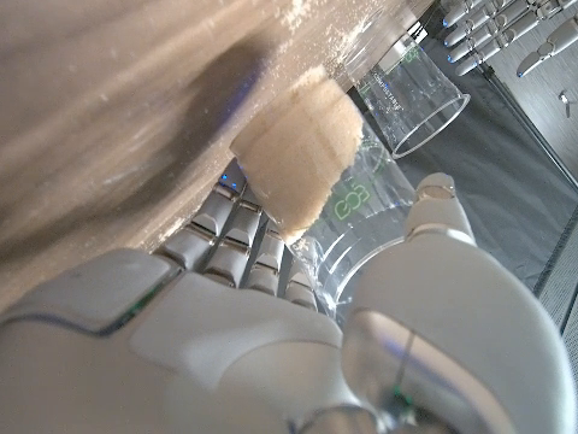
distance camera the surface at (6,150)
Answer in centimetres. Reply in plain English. The surface at (6,150) lies at roughly 6.9 cm from the camera.
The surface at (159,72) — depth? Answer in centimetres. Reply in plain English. The surface at (159,72) sits 9.3 cm from the camera.
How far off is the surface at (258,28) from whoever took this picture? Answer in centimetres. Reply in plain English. Seen from the camera, the surface at (258,28) lies at a depth of 12.2 cm.
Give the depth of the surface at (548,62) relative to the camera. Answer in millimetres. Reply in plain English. In camera coordinates, the surface at (548,62) has a depth of 1691 mm.
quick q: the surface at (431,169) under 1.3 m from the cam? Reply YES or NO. YES.
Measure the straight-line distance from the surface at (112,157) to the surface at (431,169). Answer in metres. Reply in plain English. The surface at (431,169) lies at a distance from the surface at (112,157) of about 0.874 m.
